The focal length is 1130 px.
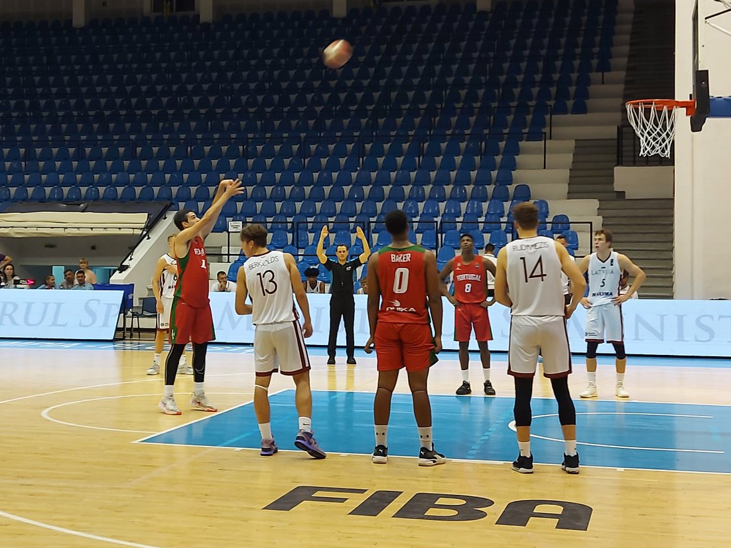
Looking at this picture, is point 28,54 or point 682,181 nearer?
point 682,181

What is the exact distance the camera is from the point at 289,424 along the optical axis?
35.7 feet

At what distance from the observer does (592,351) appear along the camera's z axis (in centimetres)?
1312

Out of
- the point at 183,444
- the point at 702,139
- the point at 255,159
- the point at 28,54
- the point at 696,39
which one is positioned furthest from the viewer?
the point at 28,54

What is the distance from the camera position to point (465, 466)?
29.1 feet

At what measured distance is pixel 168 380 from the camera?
11.2 meters

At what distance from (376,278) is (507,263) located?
100 centimetres

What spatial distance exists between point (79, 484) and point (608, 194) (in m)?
18.3

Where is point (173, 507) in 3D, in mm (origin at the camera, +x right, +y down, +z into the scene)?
(-1244, 1509, 7290)

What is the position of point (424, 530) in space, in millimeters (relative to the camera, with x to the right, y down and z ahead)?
(344, 1524, 6818)

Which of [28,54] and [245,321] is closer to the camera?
[245,321]

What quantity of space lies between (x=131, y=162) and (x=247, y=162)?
2839mm

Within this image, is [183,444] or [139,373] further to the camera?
[139,373]

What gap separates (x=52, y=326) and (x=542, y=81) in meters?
13.6

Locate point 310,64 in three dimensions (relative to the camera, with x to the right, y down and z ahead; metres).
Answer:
(-1.45, -5.53, 29.77)

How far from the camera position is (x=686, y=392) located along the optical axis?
45.4ft

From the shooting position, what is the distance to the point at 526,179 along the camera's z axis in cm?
2469

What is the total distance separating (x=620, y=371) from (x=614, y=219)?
10.7 meters

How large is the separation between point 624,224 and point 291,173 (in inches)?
285

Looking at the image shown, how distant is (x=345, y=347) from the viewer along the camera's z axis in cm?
1814

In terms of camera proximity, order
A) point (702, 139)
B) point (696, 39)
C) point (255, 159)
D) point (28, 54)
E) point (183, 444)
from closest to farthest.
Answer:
point (183, 444), point (696, 39), point (702, 139), point (255, 159), point (28, 54)

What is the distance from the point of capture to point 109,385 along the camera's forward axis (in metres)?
13.9

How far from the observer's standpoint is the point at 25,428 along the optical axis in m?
10.4
